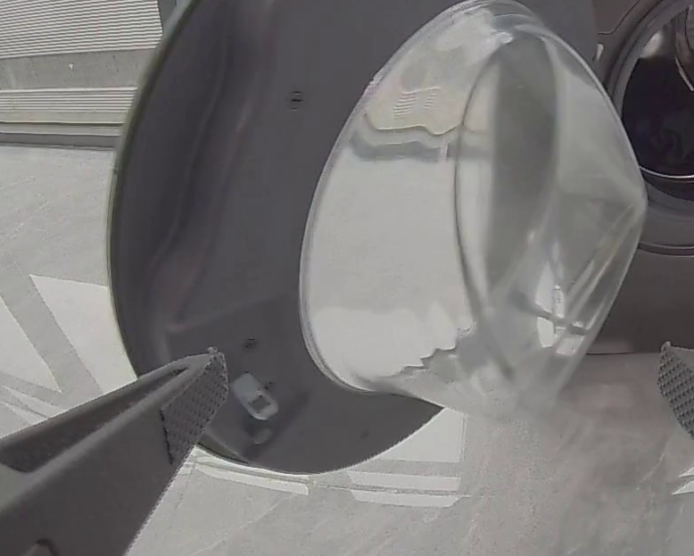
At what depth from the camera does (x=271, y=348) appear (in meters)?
0.244

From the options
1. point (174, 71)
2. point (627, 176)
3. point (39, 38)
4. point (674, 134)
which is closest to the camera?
point (174, 71)

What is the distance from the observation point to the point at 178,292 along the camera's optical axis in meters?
0.195

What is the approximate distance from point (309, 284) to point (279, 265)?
0.025 meters

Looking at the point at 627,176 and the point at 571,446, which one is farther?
the point at 571,446

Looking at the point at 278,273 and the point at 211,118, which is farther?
the point at 278,273

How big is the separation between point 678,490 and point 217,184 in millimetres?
710

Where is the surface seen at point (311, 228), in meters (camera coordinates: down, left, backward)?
(-0.023, 0.017, -0.222)

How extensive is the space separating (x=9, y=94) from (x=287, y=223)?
1986 mm

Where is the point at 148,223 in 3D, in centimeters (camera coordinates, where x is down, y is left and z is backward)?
(-1.9, 8.1, -18.6)

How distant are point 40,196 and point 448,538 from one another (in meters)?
1.380

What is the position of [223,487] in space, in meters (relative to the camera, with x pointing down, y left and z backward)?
(0.302, 0.177, -0.668)

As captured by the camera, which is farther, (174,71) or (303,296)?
(303,296)

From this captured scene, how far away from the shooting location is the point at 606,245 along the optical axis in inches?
12.14

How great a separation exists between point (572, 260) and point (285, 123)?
217mm

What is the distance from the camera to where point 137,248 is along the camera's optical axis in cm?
18.9

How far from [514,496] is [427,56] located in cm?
60.0

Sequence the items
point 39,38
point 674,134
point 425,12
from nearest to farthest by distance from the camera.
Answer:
1. point 425,12
2. point 674,134
3. point 39,38

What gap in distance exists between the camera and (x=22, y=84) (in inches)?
59.36

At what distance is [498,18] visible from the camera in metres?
0.230

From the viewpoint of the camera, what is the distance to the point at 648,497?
21.89 inches

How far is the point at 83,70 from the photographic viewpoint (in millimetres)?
1406

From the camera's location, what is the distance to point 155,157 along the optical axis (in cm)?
17.5
